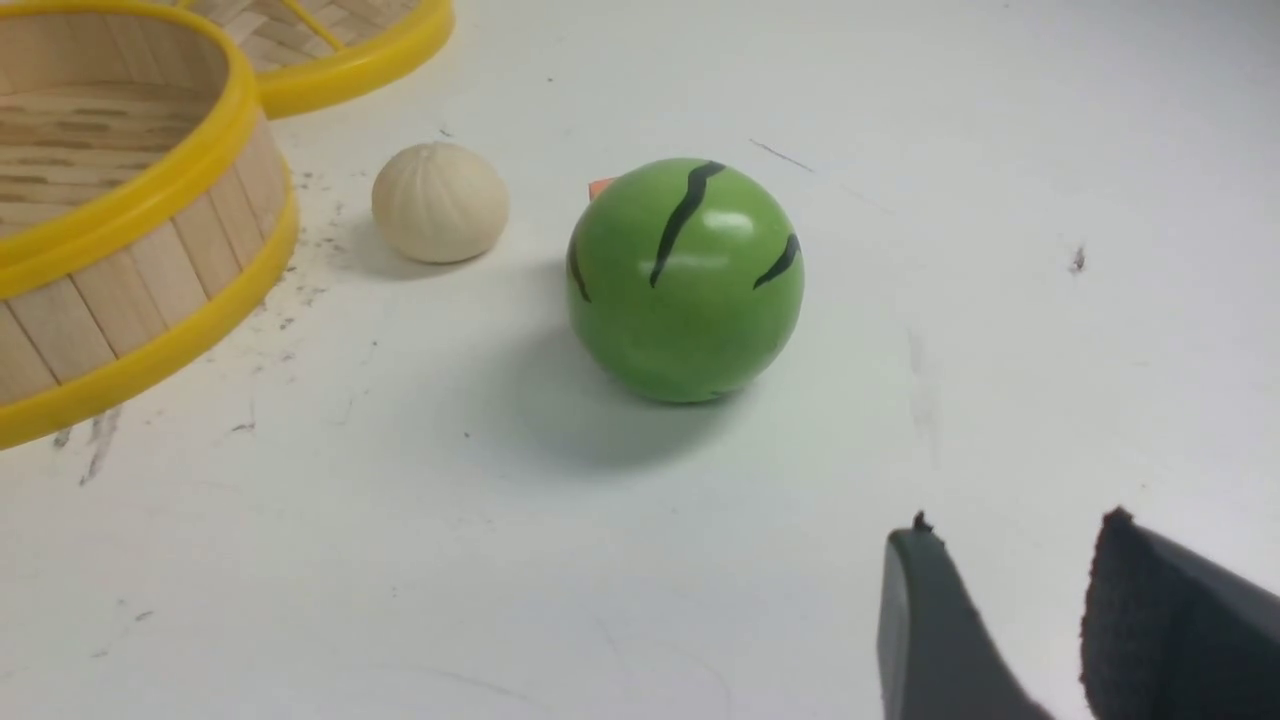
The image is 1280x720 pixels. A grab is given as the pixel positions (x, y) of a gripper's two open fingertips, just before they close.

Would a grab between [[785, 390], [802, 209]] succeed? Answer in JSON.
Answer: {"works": false, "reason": "slips"}

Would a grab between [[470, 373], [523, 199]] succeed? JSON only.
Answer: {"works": false, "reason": "misses"}

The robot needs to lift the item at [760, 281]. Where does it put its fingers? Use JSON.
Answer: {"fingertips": [[557, 254], [821, 285]]}

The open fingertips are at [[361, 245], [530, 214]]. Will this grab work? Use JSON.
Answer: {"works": true}

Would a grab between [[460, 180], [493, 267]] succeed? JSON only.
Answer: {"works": true}

